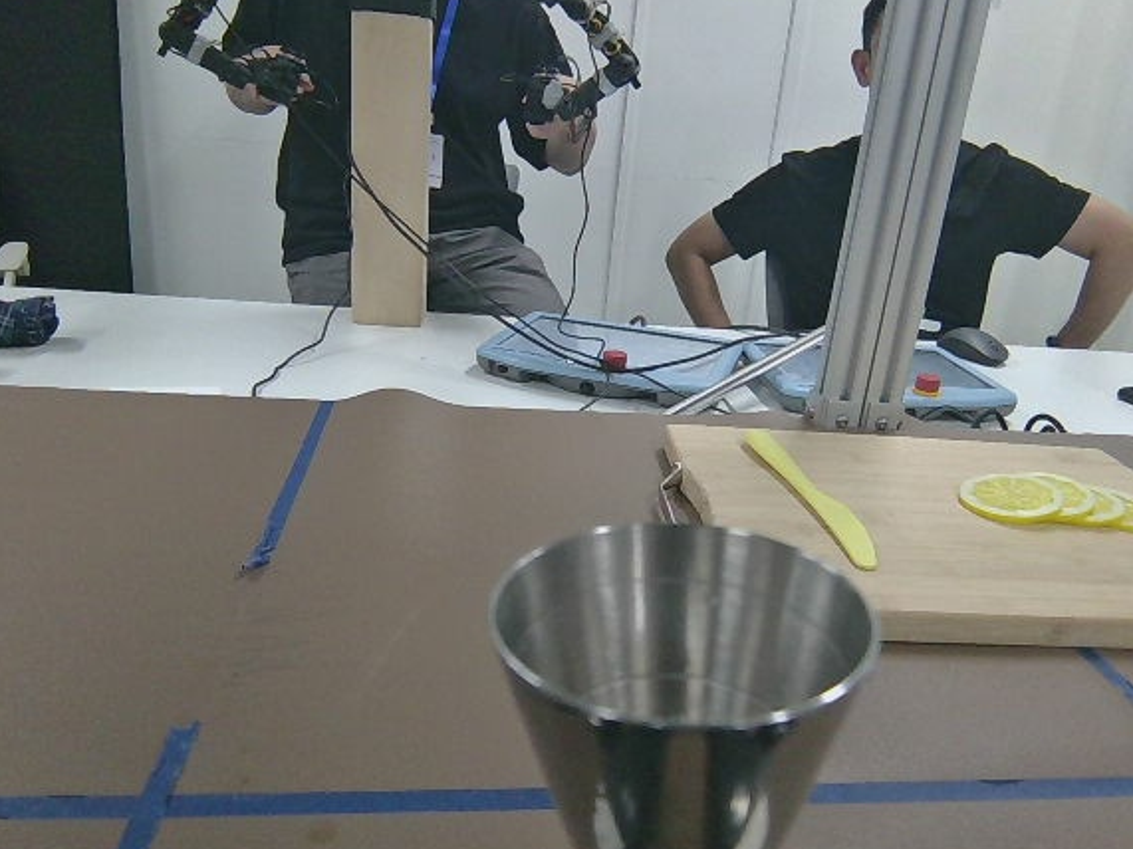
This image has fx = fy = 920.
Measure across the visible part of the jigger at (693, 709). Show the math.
True size ≈ 5.8 cm
Endpoints: (520, 709), (842, 709)
Apparent size = 842 − 520 = 322 px
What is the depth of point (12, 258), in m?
1.996
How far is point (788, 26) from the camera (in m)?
2.437
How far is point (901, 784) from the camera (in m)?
0.348
